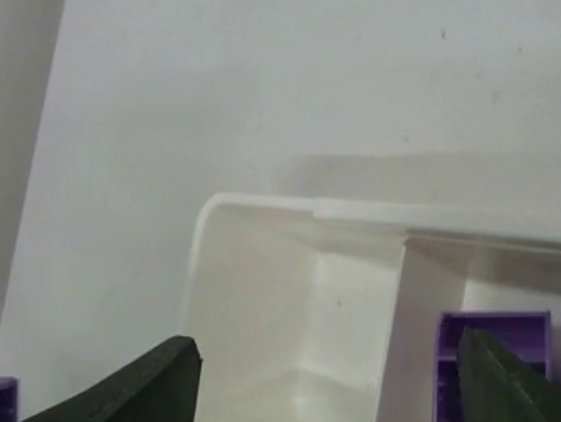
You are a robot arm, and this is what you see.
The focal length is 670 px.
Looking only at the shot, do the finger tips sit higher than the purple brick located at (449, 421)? yes
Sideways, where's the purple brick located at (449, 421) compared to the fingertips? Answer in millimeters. right: 32 mm
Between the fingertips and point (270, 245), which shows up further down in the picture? the fingertips
